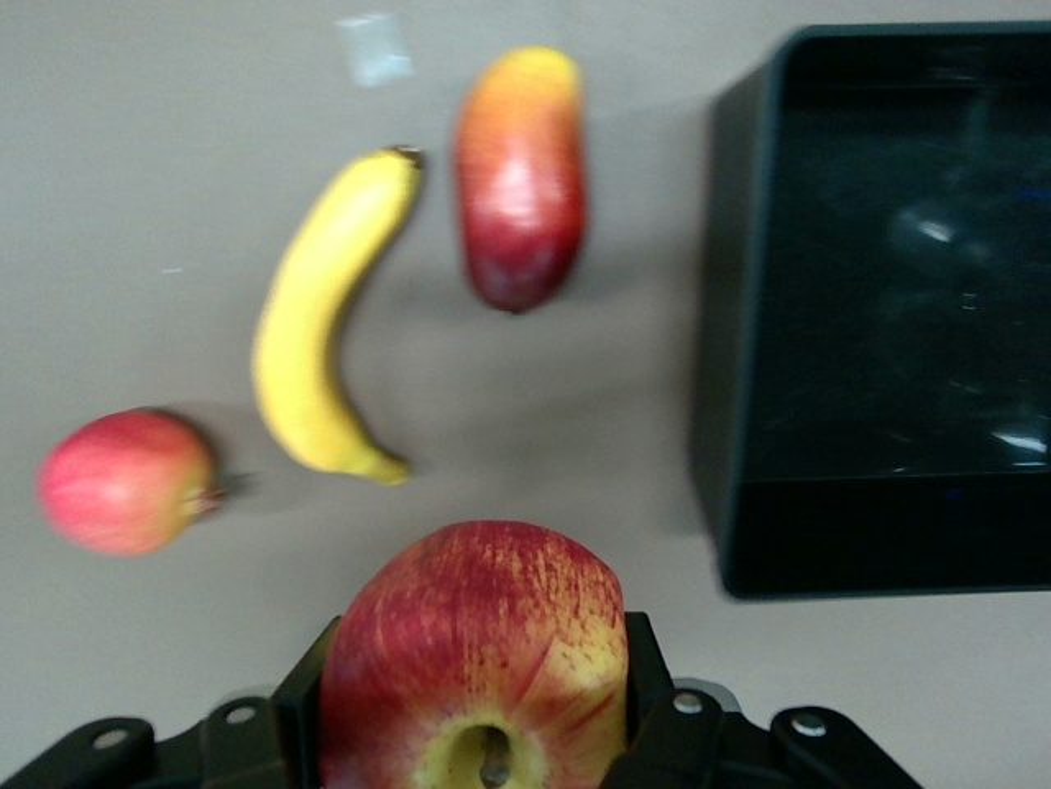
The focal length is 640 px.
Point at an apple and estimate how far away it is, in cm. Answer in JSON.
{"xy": [477, 658], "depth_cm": 11.6}
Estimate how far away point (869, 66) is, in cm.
26.9
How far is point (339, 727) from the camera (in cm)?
11.9
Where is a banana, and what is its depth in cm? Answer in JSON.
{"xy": [329, 313], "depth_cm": 32.5}
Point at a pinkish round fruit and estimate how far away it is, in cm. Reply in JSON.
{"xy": [122, 479], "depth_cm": 32.6}
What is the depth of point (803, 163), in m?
0.328
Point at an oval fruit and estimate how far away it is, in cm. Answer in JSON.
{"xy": [521, 175], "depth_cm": 27.7}
